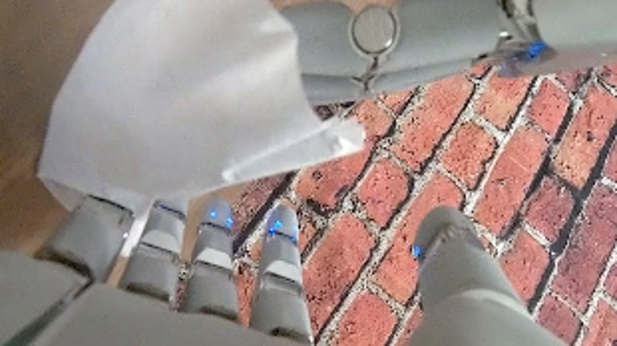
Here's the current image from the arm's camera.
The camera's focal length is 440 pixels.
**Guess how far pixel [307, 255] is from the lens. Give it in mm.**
Roughly 536 mm from the viewpoint.

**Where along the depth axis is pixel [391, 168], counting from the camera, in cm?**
About 61 cm from the camera.

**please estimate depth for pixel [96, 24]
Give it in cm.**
Pixel [96, 24] sits about 12 cm away.

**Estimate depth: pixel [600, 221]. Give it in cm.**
It's about 66 cm away.

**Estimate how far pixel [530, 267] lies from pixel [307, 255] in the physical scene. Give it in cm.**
roughly 30 cm

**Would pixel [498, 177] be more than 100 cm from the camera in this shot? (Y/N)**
N

